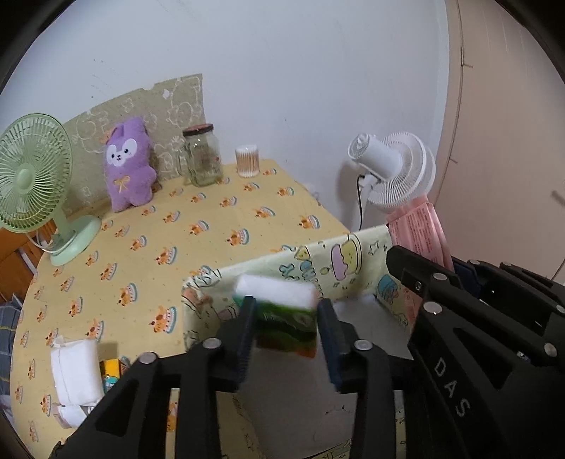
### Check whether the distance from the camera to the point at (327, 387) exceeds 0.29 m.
no

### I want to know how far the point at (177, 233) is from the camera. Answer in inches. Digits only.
13.3

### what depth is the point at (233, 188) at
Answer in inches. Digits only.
17.8

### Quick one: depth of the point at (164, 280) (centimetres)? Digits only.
26.1

